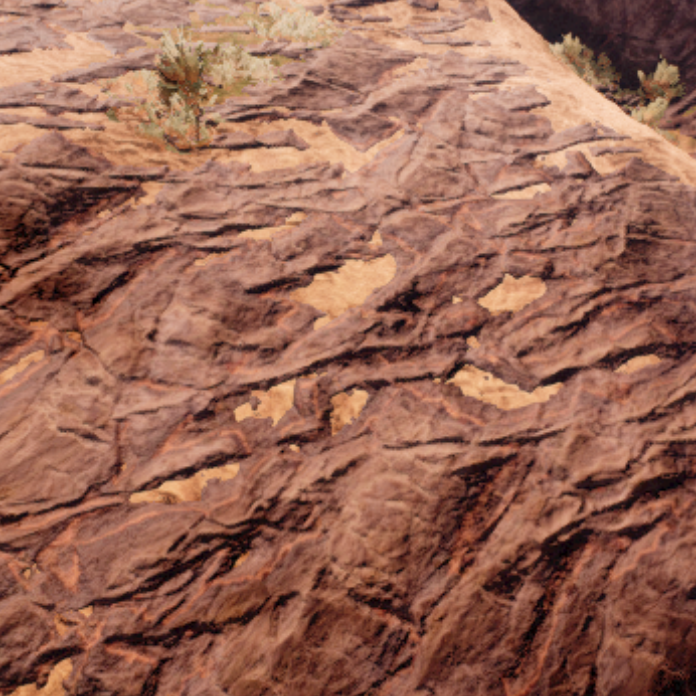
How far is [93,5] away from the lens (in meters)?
5.65

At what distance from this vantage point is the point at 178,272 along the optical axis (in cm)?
412

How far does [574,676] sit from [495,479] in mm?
1027

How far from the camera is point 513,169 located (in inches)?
210

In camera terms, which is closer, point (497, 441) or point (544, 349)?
point (497, 441)

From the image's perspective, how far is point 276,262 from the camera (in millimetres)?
4333

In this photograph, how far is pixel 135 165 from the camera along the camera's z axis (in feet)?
14.9

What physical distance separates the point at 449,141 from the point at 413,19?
8.11ft

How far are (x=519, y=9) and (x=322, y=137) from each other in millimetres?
6624

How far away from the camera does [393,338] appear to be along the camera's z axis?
413 centimetres

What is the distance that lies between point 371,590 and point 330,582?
0.68 feet

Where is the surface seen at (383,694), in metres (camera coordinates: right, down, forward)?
(0.18, 1.64, 3.15)

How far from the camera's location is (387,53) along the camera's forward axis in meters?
6.29

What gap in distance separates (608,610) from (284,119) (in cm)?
419

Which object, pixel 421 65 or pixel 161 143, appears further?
pixel 421 65

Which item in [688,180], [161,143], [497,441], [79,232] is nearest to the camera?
[497,441]

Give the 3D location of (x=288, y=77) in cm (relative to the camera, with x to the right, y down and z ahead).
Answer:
(-52, -242, 564)

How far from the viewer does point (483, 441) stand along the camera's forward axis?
3.80 metres

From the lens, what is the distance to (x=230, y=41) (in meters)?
5.81

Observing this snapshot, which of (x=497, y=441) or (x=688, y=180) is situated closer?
(x=497, y=441)

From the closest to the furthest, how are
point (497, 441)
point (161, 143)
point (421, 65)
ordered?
point (497, 441), point (161, 143), point (421, 65)

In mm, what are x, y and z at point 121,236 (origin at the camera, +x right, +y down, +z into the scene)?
(-1450, -730, 4189)

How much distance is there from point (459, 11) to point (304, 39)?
2.26 meters
